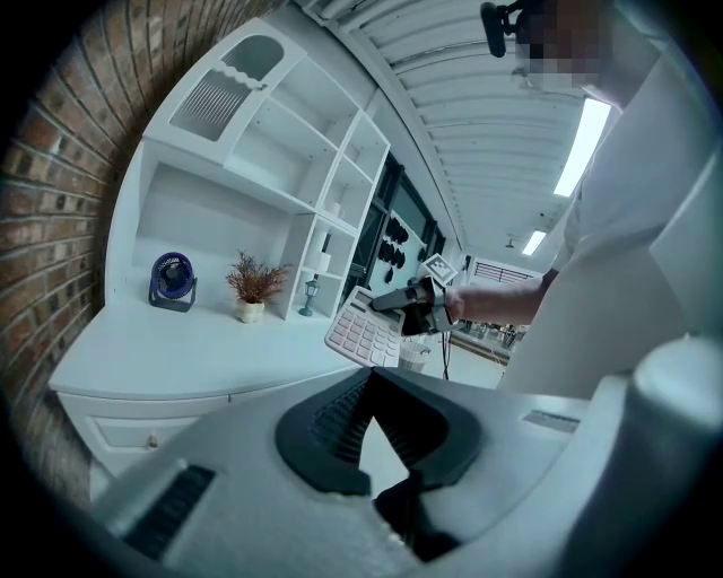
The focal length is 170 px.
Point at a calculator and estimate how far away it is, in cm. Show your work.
Position in the image: (363, 330)
Edges: (339, 313), (400, 349)
Size in pixels = sqrt((400 - 339)^2 + (349 - 313)^2) = 71 px
Actual size: about 12.1 cm
Depth = focal length * actual size / size in pixels = 170 * 12.1 / 71 = 29.0 cm
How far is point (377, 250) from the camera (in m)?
2.04
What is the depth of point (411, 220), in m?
2.74
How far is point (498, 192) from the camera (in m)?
1.99
